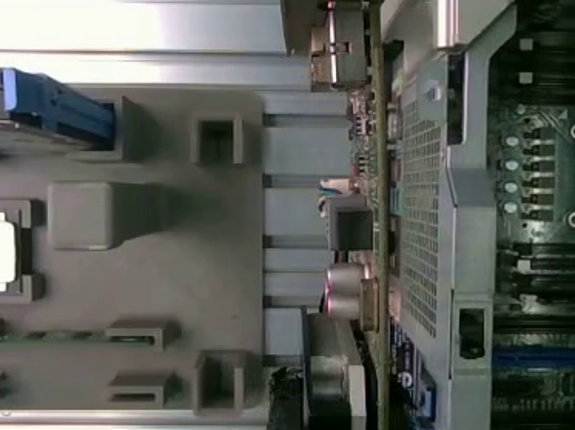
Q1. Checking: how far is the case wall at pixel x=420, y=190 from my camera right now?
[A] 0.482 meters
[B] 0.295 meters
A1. [B] 0.295 meters

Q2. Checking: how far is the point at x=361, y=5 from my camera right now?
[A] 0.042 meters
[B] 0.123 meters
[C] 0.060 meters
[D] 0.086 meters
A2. [B] 0.123 meters

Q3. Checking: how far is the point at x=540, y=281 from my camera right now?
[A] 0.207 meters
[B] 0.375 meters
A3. [B] 0.375 meters

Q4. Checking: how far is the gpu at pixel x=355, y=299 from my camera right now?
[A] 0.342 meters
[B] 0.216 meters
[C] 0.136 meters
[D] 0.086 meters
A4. [C] 0.136 meters

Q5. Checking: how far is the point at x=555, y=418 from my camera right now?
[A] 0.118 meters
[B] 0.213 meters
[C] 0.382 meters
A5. [C] 0.382 meters

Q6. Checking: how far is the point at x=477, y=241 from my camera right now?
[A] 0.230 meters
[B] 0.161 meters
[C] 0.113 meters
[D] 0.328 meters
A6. [A] 0.230 meters

